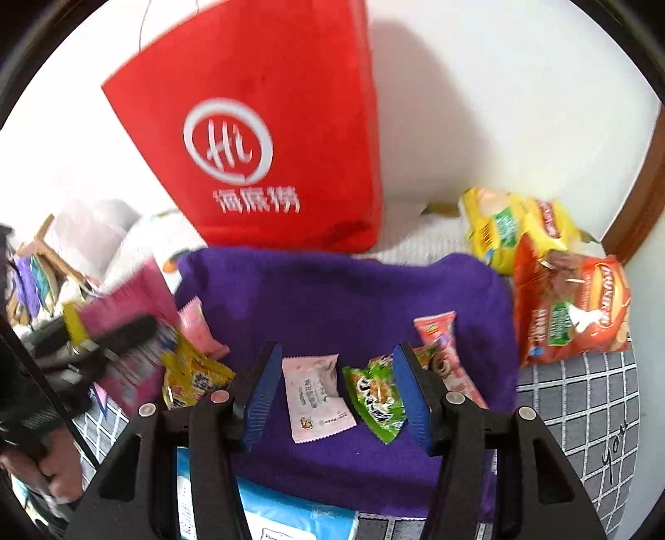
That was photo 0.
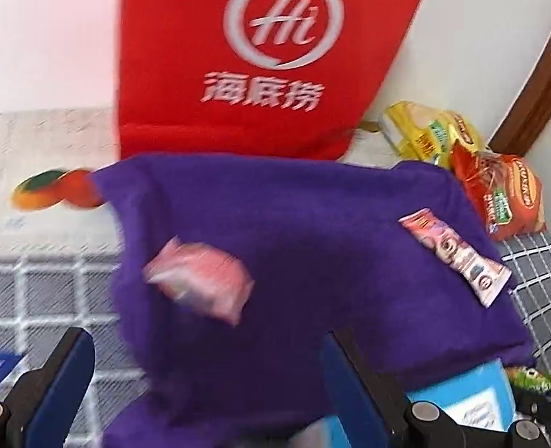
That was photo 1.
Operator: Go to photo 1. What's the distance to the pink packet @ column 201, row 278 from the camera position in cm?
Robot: 23.6 cm.
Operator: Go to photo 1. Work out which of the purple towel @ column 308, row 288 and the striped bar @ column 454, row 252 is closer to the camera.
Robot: The purple towel.
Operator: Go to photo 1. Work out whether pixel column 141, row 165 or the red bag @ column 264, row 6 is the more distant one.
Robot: Pixel column 141, row 165.
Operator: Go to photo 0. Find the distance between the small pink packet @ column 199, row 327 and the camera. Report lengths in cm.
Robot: 22.7 cm.
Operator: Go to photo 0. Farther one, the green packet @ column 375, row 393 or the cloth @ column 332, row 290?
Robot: The cloth.
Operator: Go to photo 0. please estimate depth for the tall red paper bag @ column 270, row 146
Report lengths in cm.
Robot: 16.8 cm.
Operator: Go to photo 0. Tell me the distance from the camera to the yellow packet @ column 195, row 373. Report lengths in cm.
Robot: 18.7 cm.
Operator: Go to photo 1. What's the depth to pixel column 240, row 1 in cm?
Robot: 22.3 cm.
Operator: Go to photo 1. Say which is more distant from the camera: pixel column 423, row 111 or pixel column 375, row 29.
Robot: Pixel column 423, row 111.
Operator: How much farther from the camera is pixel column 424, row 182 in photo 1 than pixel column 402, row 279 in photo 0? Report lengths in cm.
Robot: 15.9 cm.
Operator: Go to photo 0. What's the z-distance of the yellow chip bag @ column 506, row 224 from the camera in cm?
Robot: 21.8 cm.
